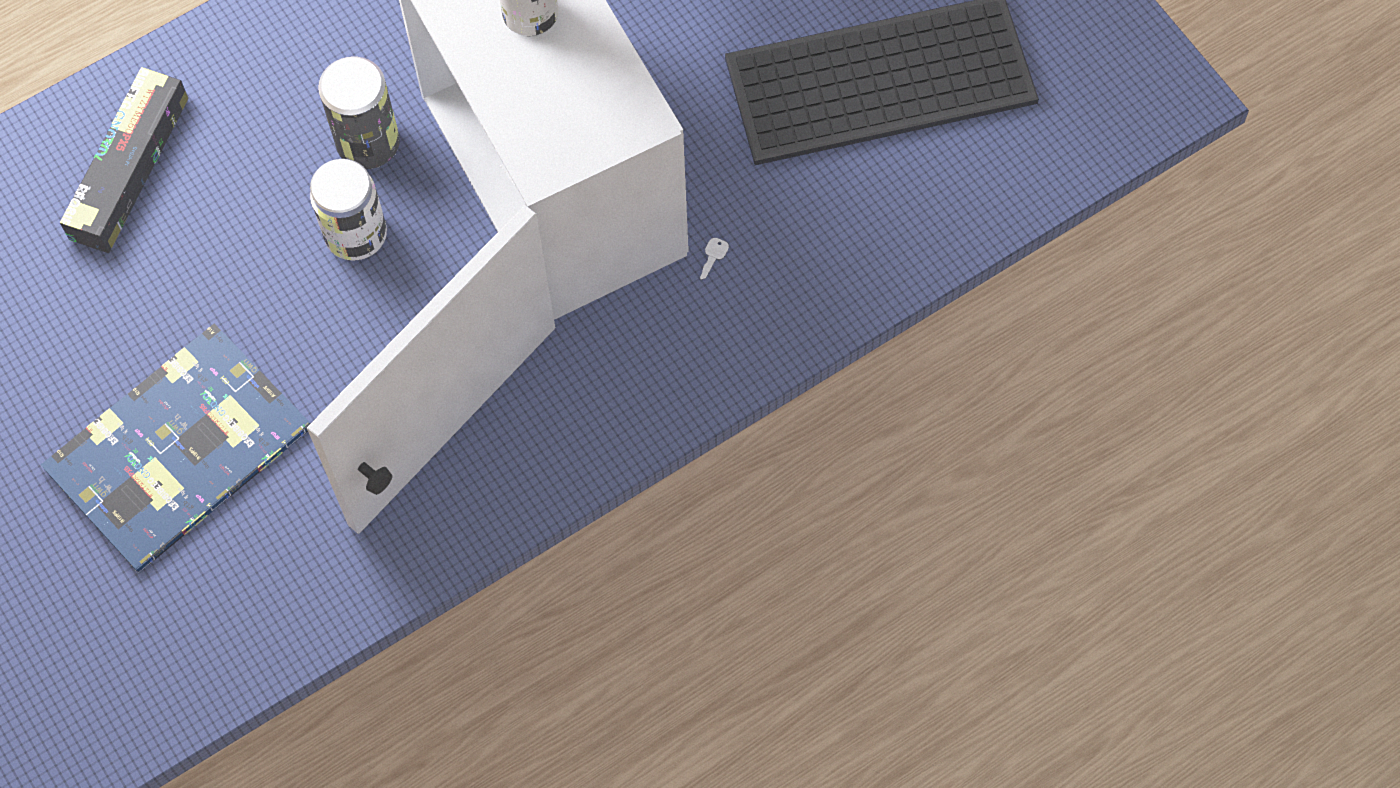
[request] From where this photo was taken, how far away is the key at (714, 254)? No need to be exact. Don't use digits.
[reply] Two hundred fifty-two centimetres
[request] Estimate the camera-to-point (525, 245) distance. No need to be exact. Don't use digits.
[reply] Two hundred twenty-nine centimetres
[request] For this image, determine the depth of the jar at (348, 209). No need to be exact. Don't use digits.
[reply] Two hundred forty-three centimetres
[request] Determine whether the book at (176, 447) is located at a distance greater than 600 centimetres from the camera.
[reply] No
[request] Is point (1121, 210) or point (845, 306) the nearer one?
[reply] Point (845, 306)
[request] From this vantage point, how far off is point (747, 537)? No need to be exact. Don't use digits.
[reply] Three hundred thirteen centimetres
